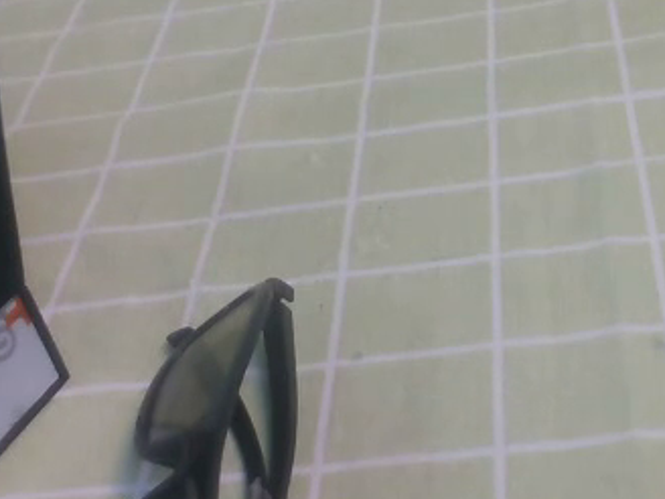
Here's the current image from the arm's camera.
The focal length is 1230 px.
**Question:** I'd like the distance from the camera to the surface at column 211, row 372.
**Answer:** 0.352 m.

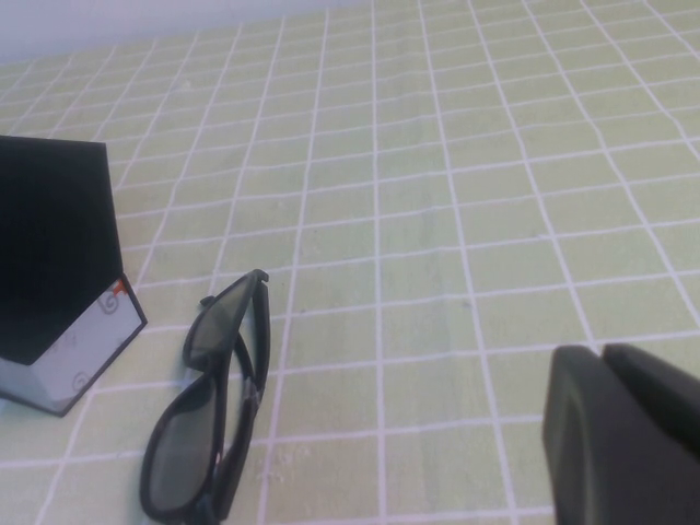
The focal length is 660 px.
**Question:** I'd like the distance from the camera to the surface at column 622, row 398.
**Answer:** 0.092 m.

